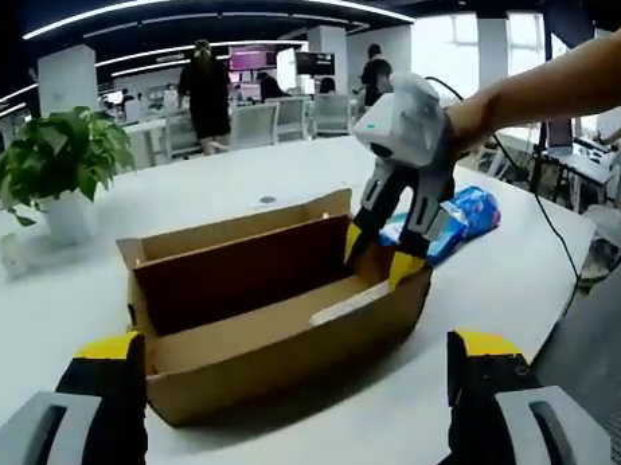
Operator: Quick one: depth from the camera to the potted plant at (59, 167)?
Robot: 36.4 cm
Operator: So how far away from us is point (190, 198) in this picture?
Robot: 68.4 cm
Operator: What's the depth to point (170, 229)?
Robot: 53.9 cm
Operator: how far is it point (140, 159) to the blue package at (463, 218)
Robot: 320.6 cm
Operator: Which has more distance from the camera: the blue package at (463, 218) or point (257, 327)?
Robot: the blue package at (463, 218)
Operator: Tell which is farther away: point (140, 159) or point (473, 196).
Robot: point (140, 159)
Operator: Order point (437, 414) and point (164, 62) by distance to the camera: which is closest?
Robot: point (437, 414)
